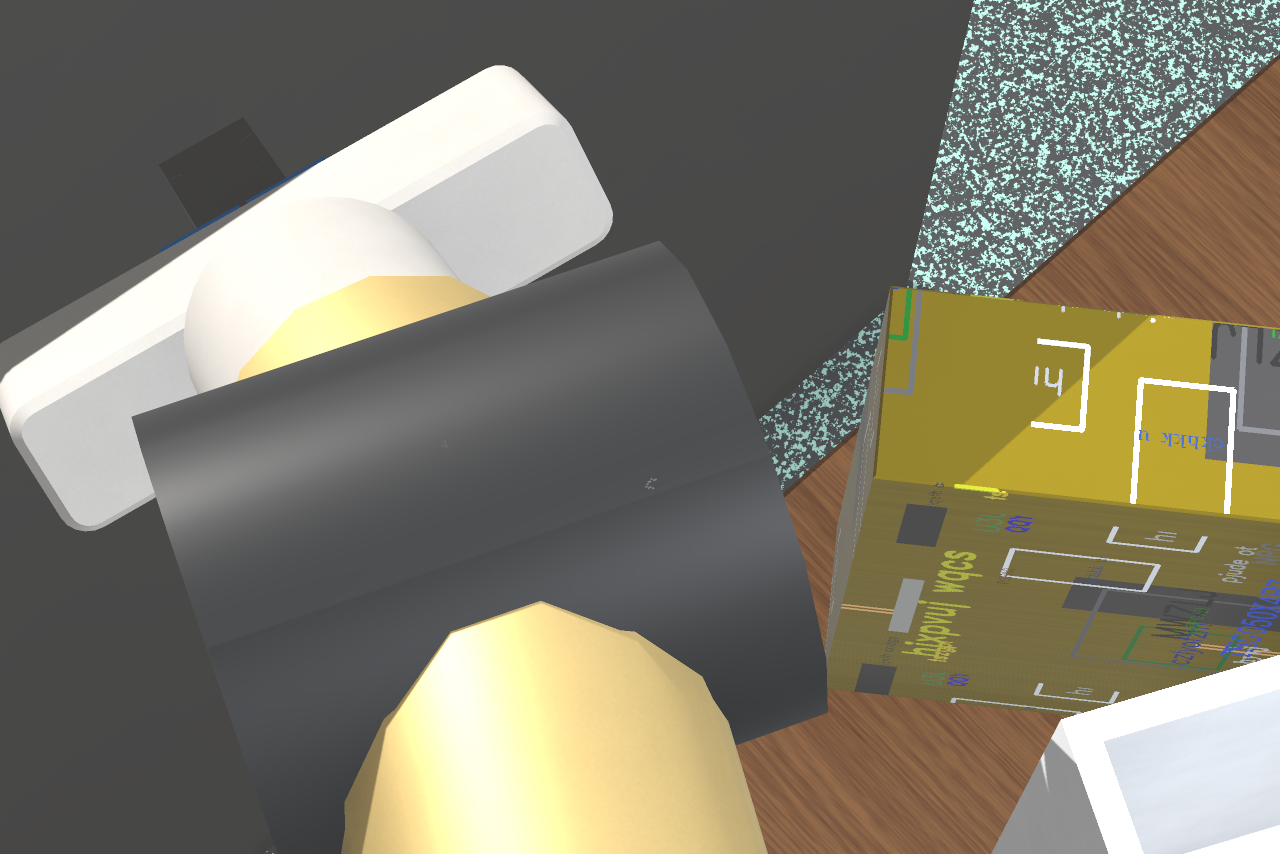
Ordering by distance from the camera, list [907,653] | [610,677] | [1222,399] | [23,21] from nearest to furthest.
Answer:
[610,677]
[1222,399]
[23,21]
[907,653]

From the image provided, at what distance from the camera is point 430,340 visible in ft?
2.117

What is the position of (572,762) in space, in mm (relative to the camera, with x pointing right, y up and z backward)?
(-12, -61, -598)

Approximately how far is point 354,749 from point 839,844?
491 millimetres

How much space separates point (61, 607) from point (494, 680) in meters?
0.782

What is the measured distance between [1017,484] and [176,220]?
38.0 centimetres

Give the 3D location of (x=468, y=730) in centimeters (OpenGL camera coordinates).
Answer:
(-3.2, -5.6, -60.4)

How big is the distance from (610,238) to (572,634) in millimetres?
924

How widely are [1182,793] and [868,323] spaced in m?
1.070

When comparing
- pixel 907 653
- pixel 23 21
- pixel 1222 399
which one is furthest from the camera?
pixel 907 653

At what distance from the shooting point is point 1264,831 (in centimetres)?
108.5

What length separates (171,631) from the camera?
1.488 meters

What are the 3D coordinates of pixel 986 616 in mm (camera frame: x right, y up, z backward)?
(107, -58, -1006)

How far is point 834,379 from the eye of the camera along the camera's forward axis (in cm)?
202.2

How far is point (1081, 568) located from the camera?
0.952 m

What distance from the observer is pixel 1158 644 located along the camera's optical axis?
39.90 inches

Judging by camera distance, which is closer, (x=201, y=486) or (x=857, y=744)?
(x=201, y=486)

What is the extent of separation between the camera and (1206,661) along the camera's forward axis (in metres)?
1.024

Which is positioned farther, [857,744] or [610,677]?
[857,744]

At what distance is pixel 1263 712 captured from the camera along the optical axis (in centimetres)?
90.1

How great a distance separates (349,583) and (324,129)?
597 mm

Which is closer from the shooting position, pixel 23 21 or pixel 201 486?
pixel 201 486

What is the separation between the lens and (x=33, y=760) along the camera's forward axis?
148.1 cm
